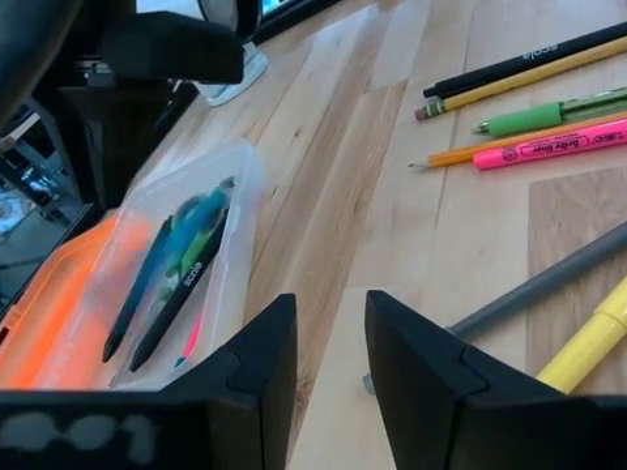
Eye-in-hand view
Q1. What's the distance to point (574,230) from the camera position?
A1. About 178 mm from the camera.

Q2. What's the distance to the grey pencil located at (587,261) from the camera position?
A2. About 162 mm from the camera.

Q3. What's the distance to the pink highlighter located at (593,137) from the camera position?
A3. About 195 mm from the camera.

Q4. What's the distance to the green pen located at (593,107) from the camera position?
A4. About 211 mm from the camera.

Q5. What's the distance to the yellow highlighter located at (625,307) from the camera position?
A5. About 139 mm from the camera.

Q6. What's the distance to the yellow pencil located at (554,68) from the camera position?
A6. About 248 mm from the camera.

